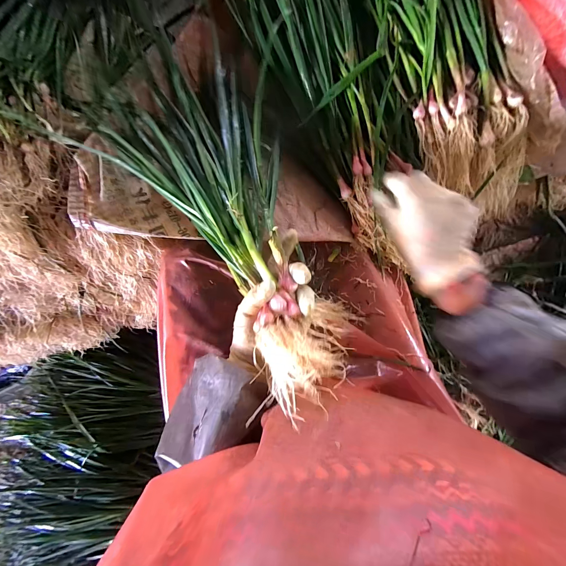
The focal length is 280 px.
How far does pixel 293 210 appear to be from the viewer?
1.378 ft

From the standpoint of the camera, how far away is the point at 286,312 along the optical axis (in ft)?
0.924

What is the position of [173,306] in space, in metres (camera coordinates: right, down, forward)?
(-0.143, 0.030, 0.372)

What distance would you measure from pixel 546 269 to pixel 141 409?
1076mm

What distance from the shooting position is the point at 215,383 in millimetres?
305

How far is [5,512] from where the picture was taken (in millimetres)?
650

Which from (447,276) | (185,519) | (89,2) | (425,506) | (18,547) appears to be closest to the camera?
(425,506)

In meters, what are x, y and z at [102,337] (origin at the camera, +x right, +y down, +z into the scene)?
(-0.382, 0.115, 0.601)

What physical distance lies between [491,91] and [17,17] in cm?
66.8

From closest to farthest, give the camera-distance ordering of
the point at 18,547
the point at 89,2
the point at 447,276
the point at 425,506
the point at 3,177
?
1. the point at 425,506
2. the point at 447,276
3. the point at 3,177
4. the point at 89,2
5. the point at 18,547

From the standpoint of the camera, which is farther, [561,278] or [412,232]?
[561,278]

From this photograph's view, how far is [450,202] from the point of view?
0.928 ft

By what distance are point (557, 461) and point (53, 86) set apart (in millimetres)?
723

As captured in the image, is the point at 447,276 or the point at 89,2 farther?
the point at 89,2

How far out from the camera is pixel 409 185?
0.299 m

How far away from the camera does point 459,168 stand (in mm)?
395

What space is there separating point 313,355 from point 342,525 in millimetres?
130

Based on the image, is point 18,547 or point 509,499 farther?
point 18,547

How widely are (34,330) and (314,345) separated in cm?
52.7

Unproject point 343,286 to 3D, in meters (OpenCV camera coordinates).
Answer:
(0.091, 0.005, 0.423)

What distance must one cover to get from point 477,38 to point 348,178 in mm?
227

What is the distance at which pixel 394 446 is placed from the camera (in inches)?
8.45

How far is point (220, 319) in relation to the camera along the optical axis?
1.243 ft
